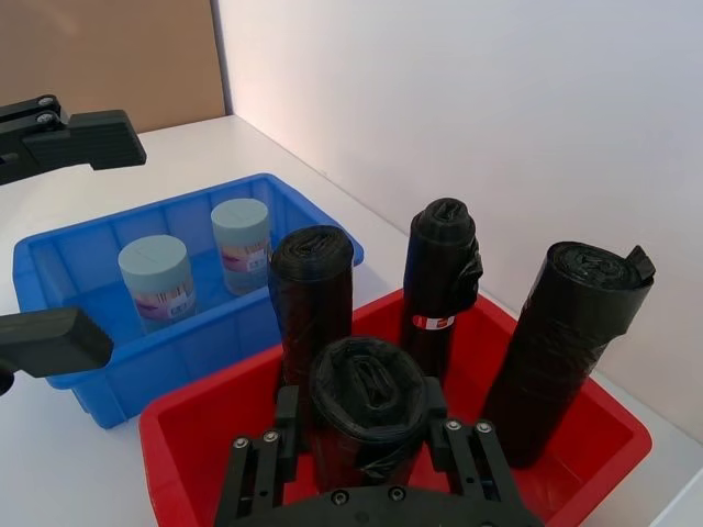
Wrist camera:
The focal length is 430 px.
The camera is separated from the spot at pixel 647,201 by 11.4 in.
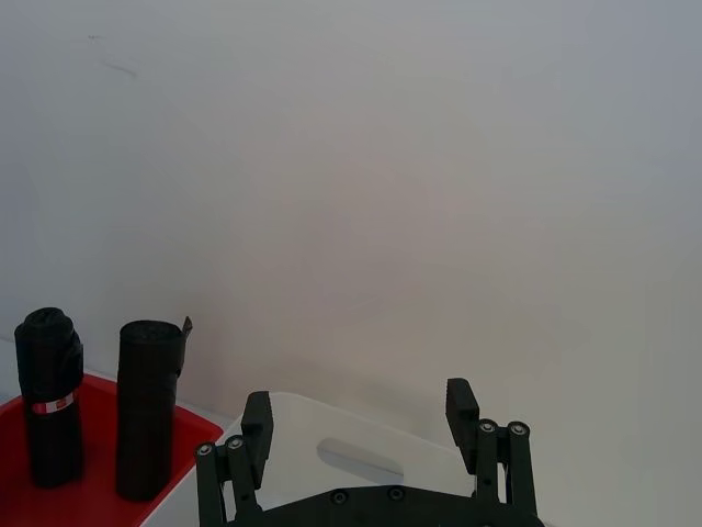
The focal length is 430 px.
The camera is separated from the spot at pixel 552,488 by 17.1 in.
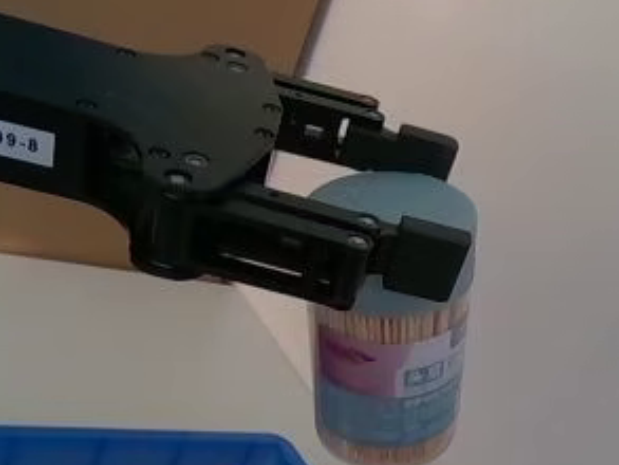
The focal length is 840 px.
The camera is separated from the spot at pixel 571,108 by 20.7 in.
